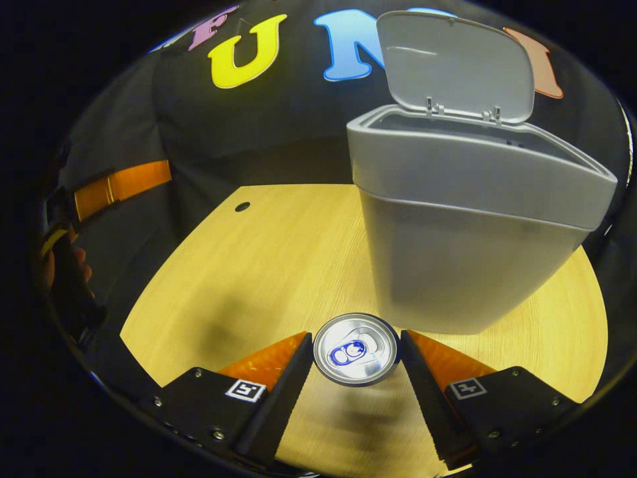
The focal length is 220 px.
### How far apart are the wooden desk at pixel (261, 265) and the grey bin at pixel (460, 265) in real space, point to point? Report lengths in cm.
37.4 cm.

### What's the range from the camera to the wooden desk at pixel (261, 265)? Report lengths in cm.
42.5 cm.

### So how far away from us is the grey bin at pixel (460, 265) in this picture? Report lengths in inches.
5.0 in.

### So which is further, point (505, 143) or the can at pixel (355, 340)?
Point (505, 143).

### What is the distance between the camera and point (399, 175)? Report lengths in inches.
3.9 in.

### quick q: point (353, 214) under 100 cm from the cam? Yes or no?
Yes.

